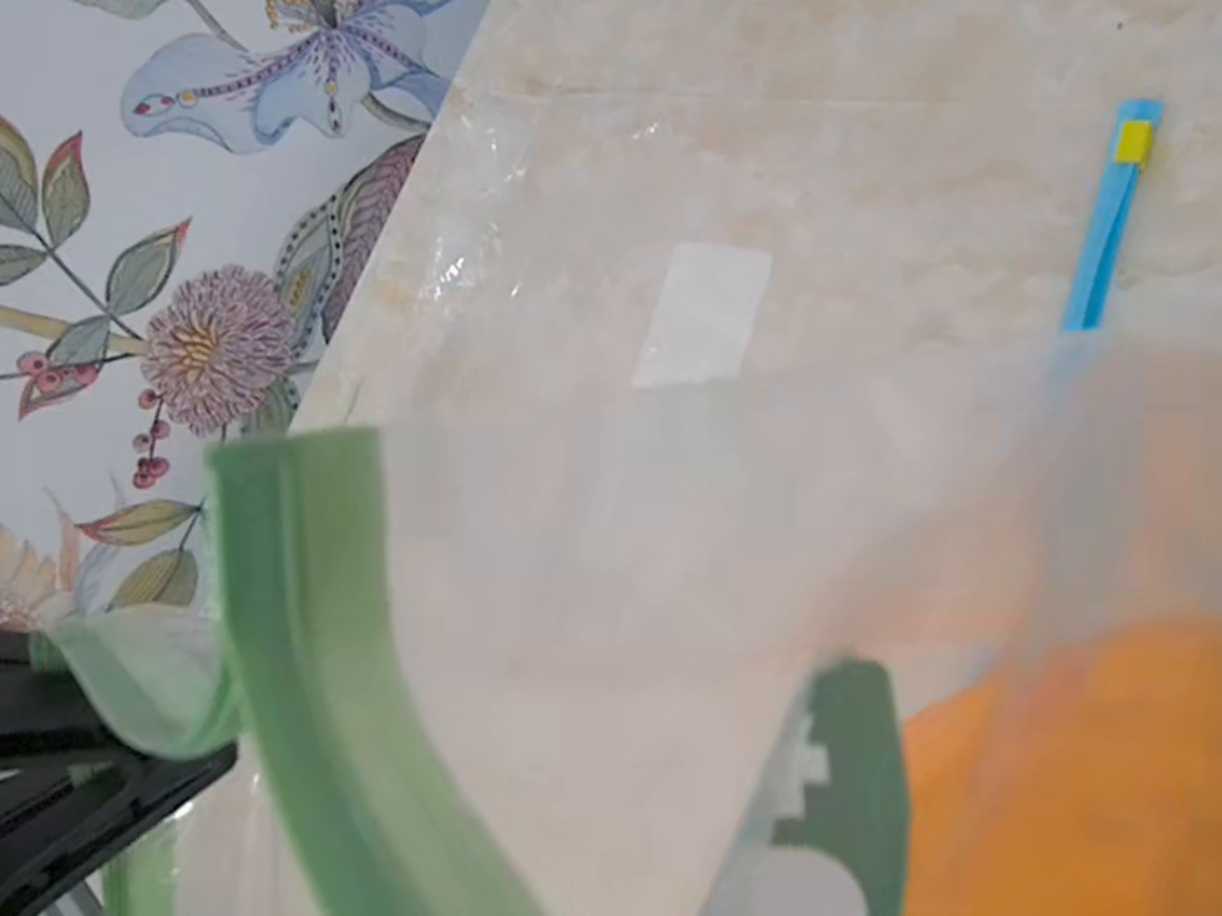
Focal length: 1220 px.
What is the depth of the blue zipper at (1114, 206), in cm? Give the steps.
Physical span ≈ 7.7 cm
Edge pixels: (1080, 332), (1143, 100)
Span in the image = √((1143 − 1080)² + (332 − 100)²) = 240 px
Distance = focal length × physical span ÷ span in the image = 1220 × 7.7 ÷ 240 = 39.1 cm
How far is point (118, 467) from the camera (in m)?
0.662
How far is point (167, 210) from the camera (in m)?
0.631
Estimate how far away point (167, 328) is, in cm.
65.3
